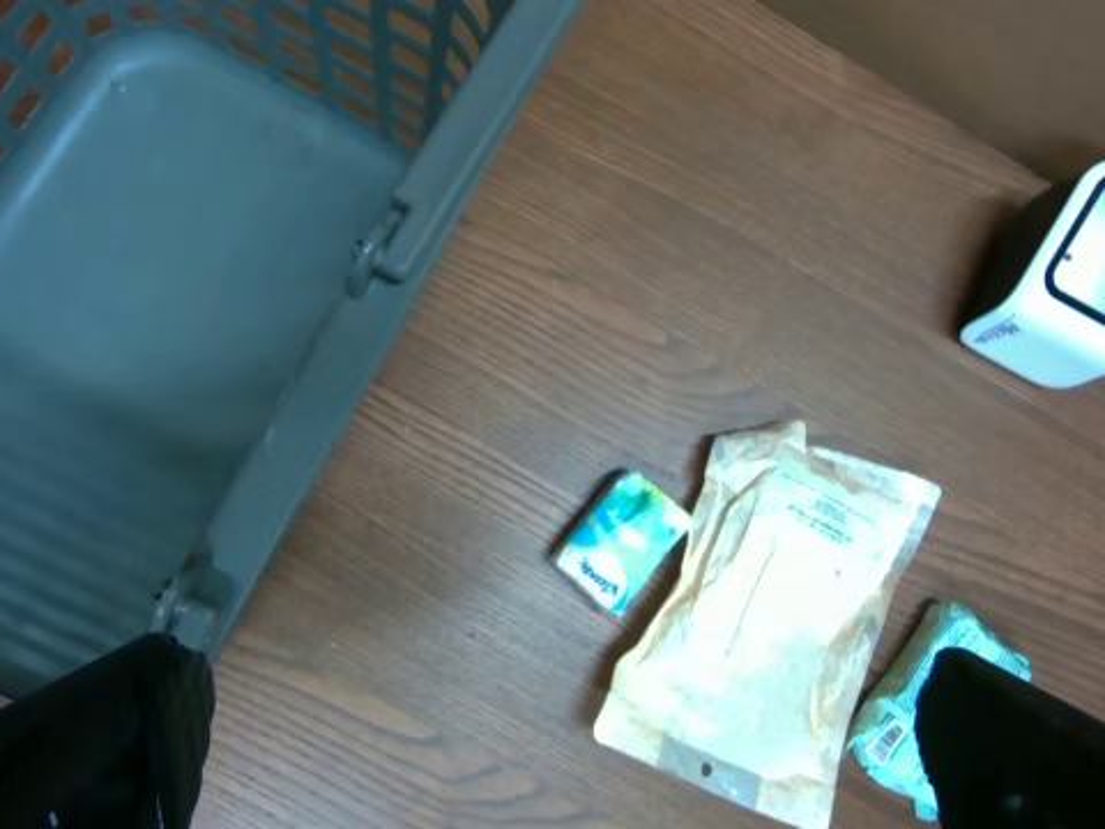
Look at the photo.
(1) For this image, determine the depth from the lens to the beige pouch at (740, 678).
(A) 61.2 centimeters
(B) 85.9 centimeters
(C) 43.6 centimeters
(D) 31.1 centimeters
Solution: (C) 43.6 centimeters
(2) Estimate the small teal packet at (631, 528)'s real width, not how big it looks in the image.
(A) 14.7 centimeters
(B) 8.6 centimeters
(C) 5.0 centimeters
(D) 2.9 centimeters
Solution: (C) 5.0 centimeters
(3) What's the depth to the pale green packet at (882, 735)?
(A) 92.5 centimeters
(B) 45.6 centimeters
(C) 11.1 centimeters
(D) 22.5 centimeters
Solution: (B) 45.6 centimeters
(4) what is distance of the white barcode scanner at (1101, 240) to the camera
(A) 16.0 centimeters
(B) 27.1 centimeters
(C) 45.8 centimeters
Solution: (C) 45.8 centimeters
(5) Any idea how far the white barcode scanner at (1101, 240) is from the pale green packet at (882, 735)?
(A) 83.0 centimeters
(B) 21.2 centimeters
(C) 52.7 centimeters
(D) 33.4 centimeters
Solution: (D) 33.4 centimeters
